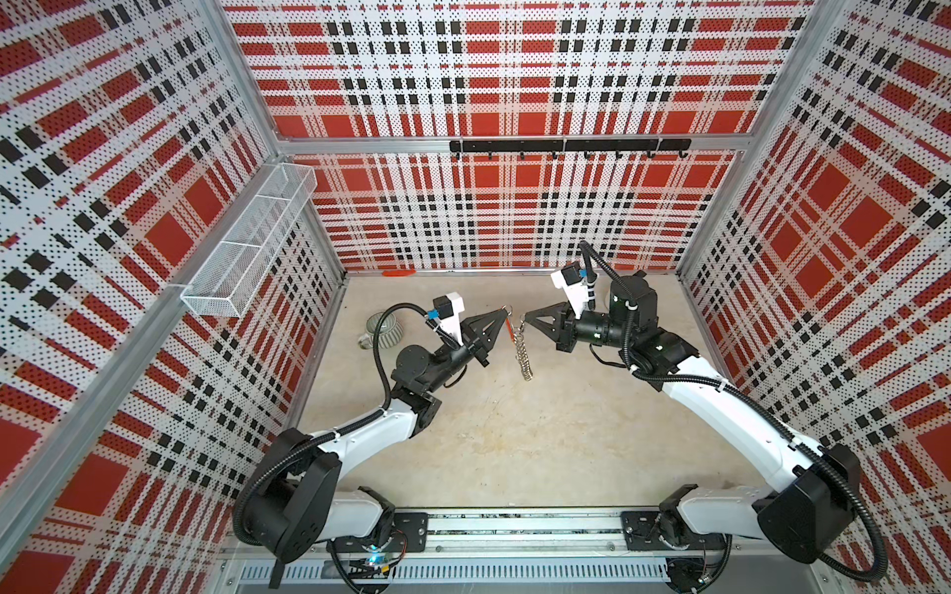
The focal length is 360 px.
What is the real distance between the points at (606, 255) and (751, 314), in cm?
46.5
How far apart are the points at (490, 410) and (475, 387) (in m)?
0.08
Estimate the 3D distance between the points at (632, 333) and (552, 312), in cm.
14.2
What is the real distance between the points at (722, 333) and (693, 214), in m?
0.37
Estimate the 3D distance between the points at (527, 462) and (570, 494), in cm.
11.6
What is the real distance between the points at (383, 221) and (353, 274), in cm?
25.8
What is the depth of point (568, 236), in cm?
121.3
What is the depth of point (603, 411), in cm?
92.5
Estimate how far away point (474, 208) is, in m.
1.11
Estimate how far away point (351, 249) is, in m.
1.22
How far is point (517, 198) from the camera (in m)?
1.08
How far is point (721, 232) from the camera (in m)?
1.08
